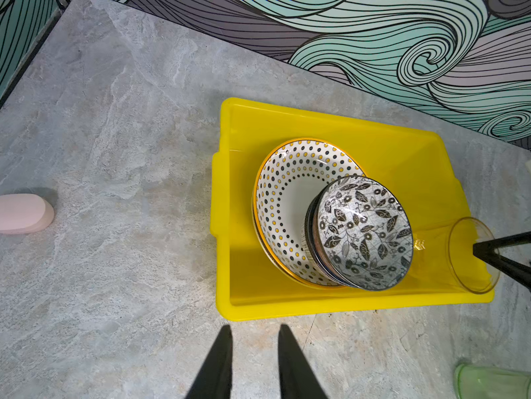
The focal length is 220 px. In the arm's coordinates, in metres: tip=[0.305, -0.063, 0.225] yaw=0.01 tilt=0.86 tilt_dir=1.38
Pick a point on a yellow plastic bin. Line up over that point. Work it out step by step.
Yellow plastic bin: pixel (402, 155)
Going straight down, the gripper lands at: (220, 316)
Error right in the picture ≈ 0.315 m
Error up in the picture ≈ 0.236 m
Picture right, in the arm's axes = (cos(yaw), sin(yaw)) = (cos(0.01), sin(0.01)) = (1.000, 0.010)
Picture up, in the arm's axes = (-sin(yaw), cos(yaw)) = (-0.010, 1.000)
Move = error right × picture right + error up × picture up = 0.315 × (1.000, 0.010) + 0.236 × (-0.010, 1.000) = (0.313, 0.239) m
Target = tip + move = (0.305, -0.063) + (0.313, 0.239) = (0.618, 0.176) m
Length of the move = √(0.313² + 0.239²) = 0.394 m
Already lined up (within 0.02 m)? 0.394 ≥ 0.02, so no
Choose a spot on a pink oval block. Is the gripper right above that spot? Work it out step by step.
Pink oval block: pixel (12, 213)
Going straight down, the gripper lands at: (220, 316)
Error right in the picture ≈ -0.230 m
Error up in the picture ≈ 0.097 m
Picture right, in the arm's axes = (cos(yaw), sin(yaw)) = (cos(0.01), sin(0.01)) = (1.000, 0.010)
Picture up, in the arm's axes = (-sin(yaw), cos(yaw)) = (-0.010, 1.000)
Move = error right × picture right + error up × picture up = -0.230 × (1.000, 0.010) + 0.097 × (-0.010, 1.000) = (-0.231, 0.095) m
Target = tip + move = (0.305, -0.063) + (-0.231, 0.095) = (0.074, 0.032) m
Length of the move = √((-0.231)² + 0.095²) = 0.250 m
Lined up (within 0.02 m)? 0.250 ≥ 0.02, so no
